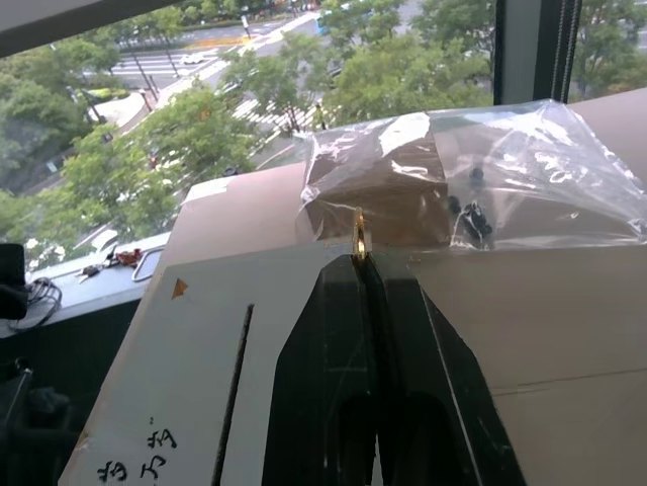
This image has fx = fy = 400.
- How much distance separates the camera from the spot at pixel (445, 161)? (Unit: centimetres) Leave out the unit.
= 34.7
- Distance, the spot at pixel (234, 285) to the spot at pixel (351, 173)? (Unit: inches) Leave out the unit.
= 7.4
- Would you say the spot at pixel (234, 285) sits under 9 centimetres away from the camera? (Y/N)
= N
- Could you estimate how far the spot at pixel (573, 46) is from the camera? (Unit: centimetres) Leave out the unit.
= 70.8
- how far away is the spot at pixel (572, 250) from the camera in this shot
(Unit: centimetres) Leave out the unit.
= 33.8
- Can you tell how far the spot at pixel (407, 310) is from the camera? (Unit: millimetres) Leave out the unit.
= 70
